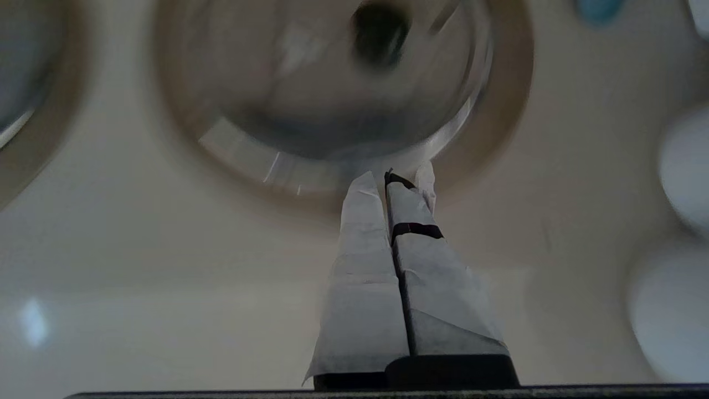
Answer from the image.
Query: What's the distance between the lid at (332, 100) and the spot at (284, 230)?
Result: 10.4 centimeters
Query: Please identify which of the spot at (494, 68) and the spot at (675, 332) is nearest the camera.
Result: the spot at (675, 332)
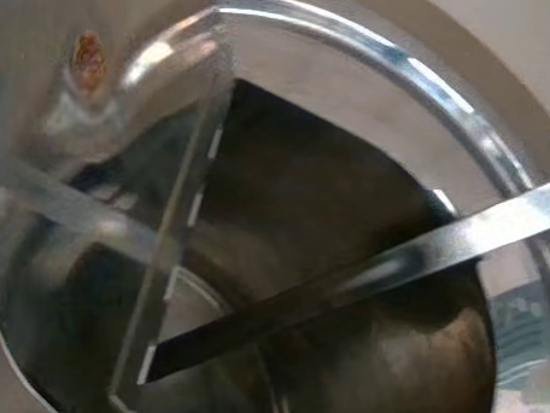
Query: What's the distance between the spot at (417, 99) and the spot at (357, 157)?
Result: 3.7 centimeters
